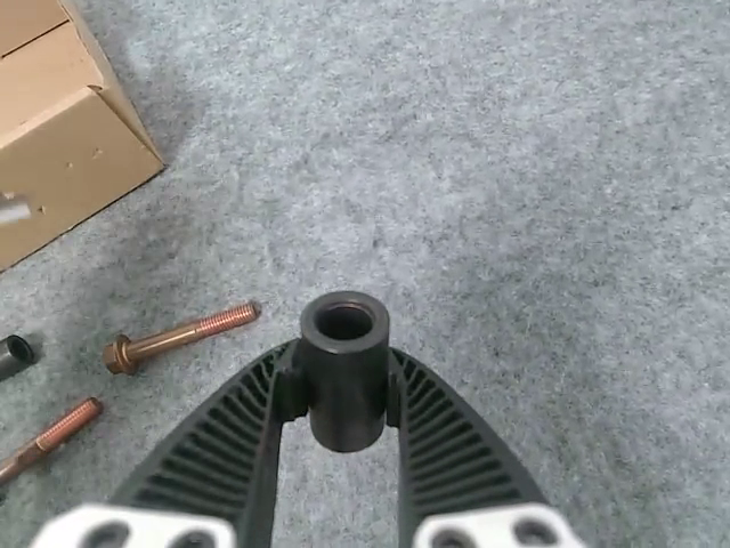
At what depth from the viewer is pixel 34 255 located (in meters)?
0.304

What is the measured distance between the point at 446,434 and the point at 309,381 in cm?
3.7

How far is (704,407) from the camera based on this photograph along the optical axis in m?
0.213

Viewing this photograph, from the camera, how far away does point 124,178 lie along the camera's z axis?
300mm

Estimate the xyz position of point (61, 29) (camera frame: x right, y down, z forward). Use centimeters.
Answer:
(-23.6, -18.3, 38.4)

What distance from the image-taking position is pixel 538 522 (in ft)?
0.249

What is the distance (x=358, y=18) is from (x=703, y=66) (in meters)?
0.205

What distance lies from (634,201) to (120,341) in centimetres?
26.2

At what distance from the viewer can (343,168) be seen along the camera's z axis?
0.292 m

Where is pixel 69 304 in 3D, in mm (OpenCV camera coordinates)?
(-170, 17, 285)

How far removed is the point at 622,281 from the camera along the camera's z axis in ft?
0.786

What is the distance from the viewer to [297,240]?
27.8 cm

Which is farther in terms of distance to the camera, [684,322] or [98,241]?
[98,241]

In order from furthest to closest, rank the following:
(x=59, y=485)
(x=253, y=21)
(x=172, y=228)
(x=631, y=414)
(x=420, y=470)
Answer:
(x=253, y=21) → (x=172, y=228) → (x=59, y=485) → (x=631, y=414) → (x=420, y=470)

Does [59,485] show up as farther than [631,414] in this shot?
Yes

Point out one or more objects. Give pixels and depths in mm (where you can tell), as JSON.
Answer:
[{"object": "loose black sleeve", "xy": [14, 354]}, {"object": "bolt", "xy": [184, 335], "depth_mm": 256}]

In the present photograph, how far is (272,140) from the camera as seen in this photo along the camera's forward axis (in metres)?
0.308

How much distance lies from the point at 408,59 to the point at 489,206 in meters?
0.115
